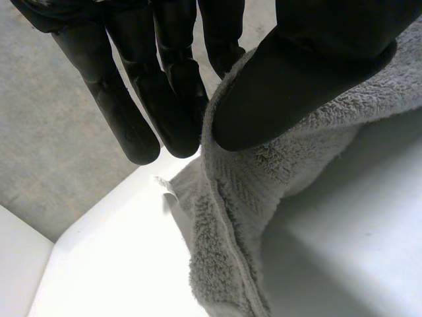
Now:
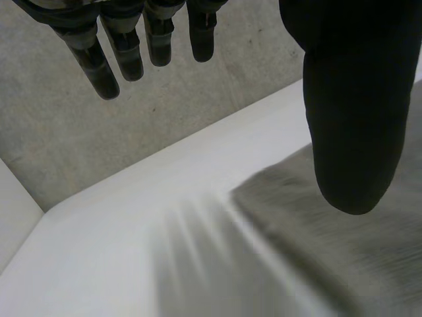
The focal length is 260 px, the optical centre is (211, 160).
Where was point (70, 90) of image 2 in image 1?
[47, 119]
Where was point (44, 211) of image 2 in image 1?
[53, 242]
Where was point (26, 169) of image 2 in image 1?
[25, 206]
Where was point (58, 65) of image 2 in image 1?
[29, 97]
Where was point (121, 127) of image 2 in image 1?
[107, 143]
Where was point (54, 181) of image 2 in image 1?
[56, 211]
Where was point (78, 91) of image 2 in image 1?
[56, 118]
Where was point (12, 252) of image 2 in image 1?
[33, 290]
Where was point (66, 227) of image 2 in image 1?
[79, 254]
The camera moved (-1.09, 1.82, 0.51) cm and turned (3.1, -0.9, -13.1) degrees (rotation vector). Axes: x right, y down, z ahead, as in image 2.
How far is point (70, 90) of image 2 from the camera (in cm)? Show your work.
Same point in image 1: (47, 119)
Lens distortion: small
Without the rotation = (47, 119) rotated by (-3.1, 0.9, 13.1) degrees = (66, 99)
Parallax in y = 99 - 90 = 9 px, too small to triangulate
Depth: about 59.1 cm
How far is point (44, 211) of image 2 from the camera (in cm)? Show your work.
Same point in image 1: (53, 242)
Lens distortion: small
Without the rotation = (53, 242) rotated by (-3.1, 0.9, 13.1) degrees = (40, 219)
Parallax in y = 219 - 211 = 8 px, too small to triangulate
Depth: about 63.7 cm
